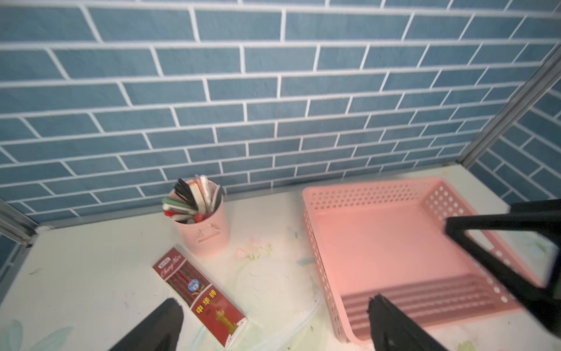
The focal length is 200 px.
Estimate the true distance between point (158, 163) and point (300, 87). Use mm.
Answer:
314 mm
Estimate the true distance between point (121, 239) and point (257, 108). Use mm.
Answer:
376 mm
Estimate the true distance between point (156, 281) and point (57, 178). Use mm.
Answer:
272 mm
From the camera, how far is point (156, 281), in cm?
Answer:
36.2 cm
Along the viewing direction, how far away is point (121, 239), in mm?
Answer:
409 mm
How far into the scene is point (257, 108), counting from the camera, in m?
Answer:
0.364 m
